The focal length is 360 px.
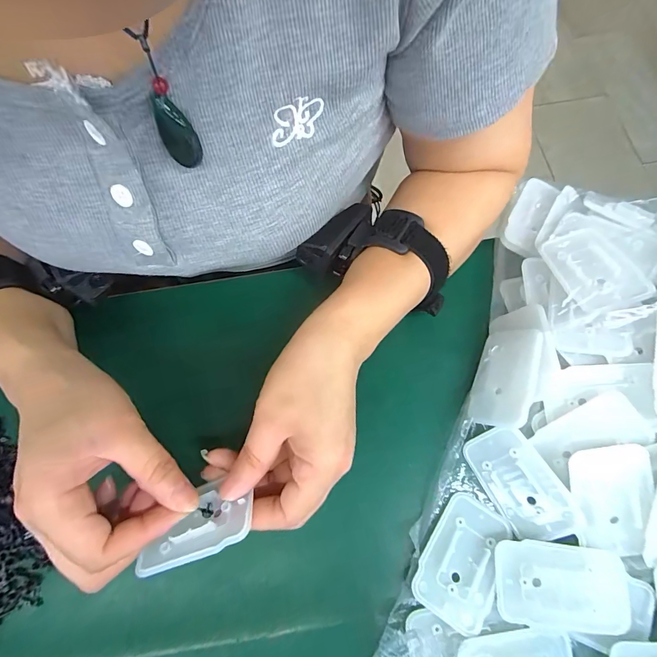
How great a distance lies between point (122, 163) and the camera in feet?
0.567

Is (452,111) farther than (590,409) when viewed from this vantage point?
No

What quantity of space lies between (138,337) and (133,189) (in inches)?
5.60

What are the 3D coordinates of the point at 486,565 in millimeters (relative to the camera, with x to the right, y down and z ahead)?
(95, 143, 218)

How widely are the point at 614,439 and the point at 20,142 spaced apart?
353 mm

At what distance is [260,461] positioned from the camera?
199mm

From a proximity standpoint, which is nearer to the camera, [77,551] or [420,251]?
[77,551]

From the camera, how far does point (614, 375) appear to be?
22.5 cm

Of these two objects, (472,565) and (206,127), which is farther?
(472,565)

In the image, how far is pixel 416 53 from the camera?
17.1 centimetres

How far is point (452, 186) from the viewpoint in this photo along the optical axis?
0.824 feet

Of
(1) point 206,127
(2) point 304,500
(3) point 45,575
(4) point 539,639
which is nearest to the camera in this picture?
(1) point 206,127

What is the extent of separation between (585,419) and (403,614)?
16.3 cm

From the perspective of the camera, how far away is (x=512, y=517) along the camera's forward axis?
0.230 metres

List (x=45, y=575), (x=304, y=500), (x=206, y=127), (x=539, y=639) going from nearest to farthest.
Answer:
(x=206, y=127) < (x=304, y=500) < (x=539, y=639) < (x=45, y=575)

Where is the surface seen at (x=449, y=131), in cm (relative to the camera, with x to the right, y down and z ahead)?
(7.2, -11.7, 21.6)

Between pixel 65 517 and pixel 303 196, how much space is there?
20.0cm

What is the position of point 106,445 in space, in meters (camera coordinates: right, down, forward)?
(-0.114, 0.060, 0.187)

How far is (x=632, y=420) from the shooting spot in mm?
214

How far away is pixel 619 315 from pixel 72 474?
31.3 cm

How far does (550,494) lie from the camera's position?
216 mm

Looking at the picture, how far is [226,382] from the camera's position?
0.315 meters

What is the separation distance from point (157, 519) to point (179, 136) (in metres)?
0.192
